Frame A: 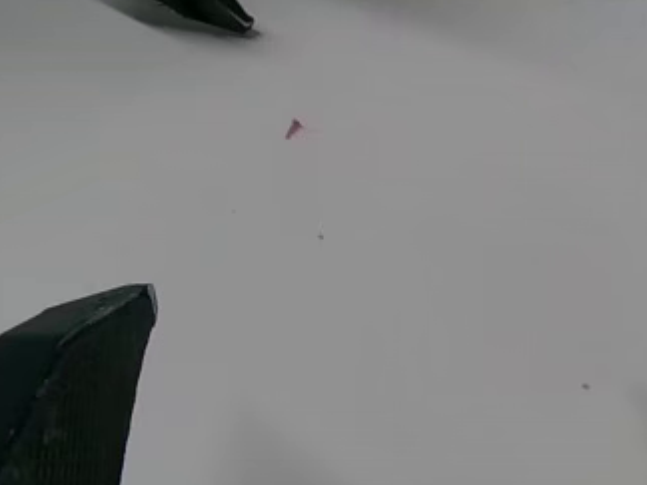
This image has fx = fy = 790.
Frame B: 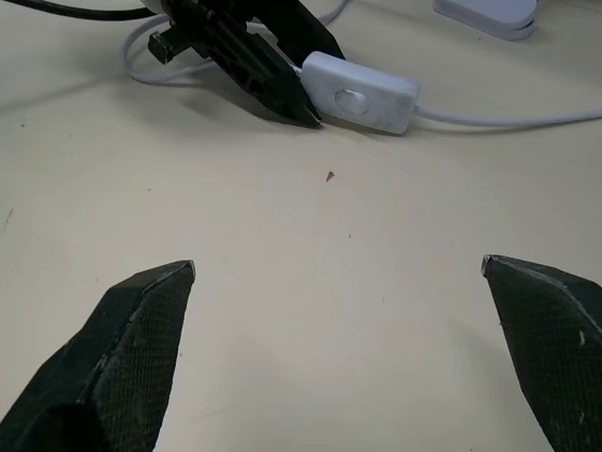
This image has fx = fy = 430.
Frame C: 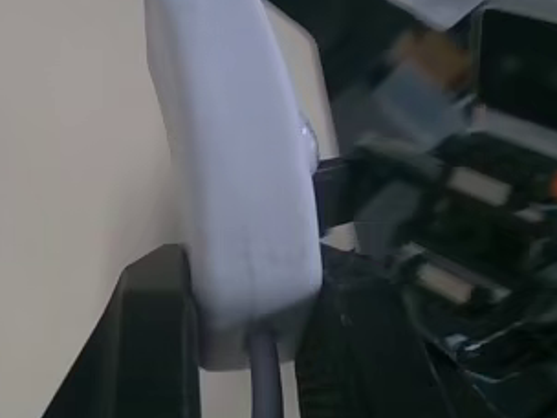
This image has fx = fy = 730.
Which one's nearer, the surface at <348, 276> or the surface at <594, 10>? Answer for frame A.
Looking at the surface at <348, 276> and the surface at <594, 10>, what sits nearer the lens is the surface at <348, 276>.

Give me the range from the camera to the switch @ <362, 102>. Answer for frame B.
The switch @ <362, 102> is at a depth of 218 millimeters.

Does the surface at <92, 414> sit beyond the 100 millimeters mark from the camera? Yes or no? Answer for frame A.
No

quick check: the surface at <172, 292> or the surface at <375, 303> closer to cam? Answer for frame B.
When the surface at <172, 292> and the surface at <375, 303> are compared by distance to the camera, the closer is the surface at <172, 292>.

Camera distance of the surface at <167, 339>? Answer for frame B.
The surface at <167, 339> lies at roughly 84 millimeters from the camera.

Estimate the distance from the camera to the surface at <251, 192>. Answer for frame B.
The estimated depth of the surface at <251, 192> from the camera is 206 millimeters.

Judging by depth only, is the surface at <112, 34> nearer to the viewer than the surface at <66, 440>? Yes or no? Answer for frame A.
No

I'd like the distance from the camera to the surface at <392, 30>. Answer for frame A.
Relative to the camera, the surface at <392, 30> sits at a depth of 232 millimeters.

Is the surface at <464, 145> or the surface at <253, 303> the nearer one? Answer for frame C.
Out of the surface at <464, 145> and the surface at <253, 303>, closest to the camera is the surface at <253, 303>.

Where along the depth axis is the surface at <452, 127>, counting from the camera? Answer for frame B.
From where the picture was taken, the surface at <452, 127> is about 225 millimeters away.

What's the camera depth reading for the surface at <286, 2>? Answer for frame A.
The surface at <286, 2> appears at a camera distance of 244 millimeters.

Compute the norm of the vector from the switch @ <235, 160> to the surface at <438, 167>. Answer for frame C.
The vector from the switch @ <235, 160> to the surface at <438, 167> has a length of 178 millimeters.

